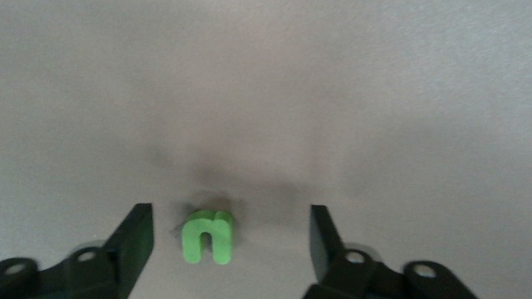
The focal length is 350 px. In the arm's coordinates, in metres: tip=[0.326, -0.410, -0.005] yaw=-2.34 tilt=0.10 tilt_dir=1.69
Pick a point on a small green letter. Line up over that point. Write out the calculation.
Small green letter: pixel (216, 224)
Spot straight below the gripper: (230, 232)
Offset right in the image ≈ -0.006 m
Offset up in the image ≈ 0.006 m
Image right, in the arm's axes = (cos(yaw), sin(yaw)) = (cos(-2.34), sin(-2.34)) = (-0.696, -0.718)
Image up, in the arm's axes = (-sin(yaw), cos(yaw)) = (0.718, -0.696)
Move = offset right × image right + offset up × image up = -0.006 × (-0.696, -0.718) + 0.006 × (0.718, -0.696) = (0.008, 0.000) m
New position = tip + move = (0.326, -0.410) + (0.008, 0.000) = (0.334, -0.410) m
Distance to move = √(0.008² + 0.000²) = 0.008 m
Lined up before moving (within 0.02 m)? 0.008 < 0.02, so yes
